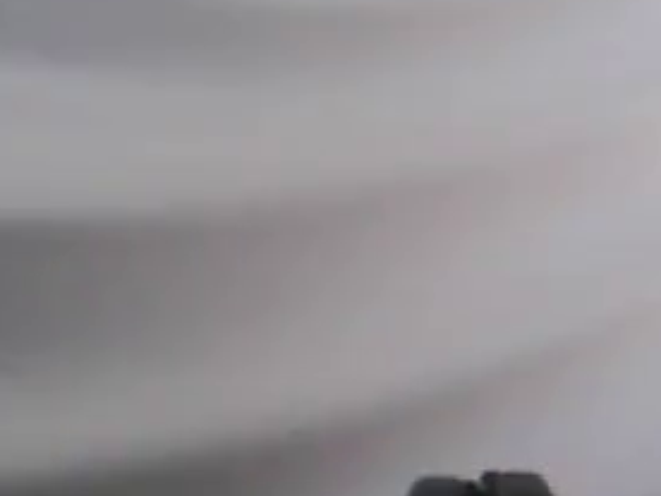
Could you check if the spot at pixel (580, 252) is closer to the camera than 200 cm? Yes.
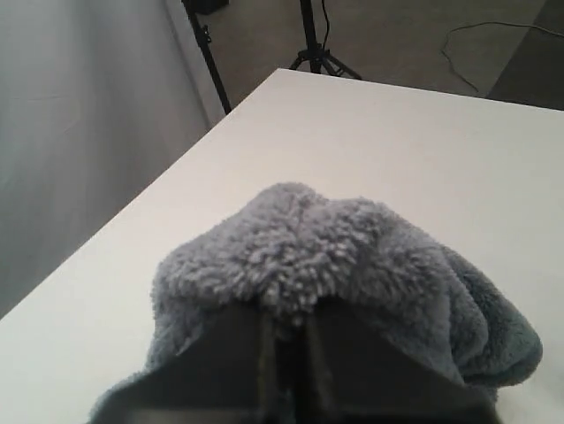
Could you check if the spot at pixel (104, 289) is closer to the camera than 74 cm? Yes.
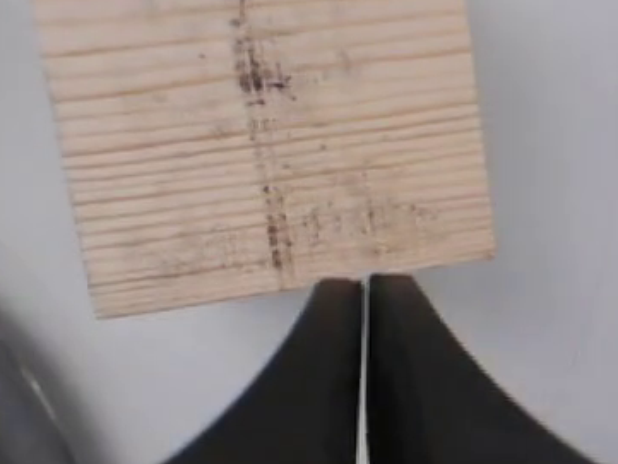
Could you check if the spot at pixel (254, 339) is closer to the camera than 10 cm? No.
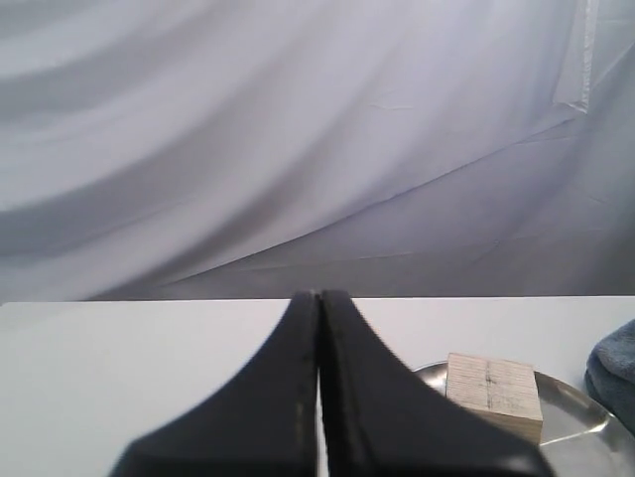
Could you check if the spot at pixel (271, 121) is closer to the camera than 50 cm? No.
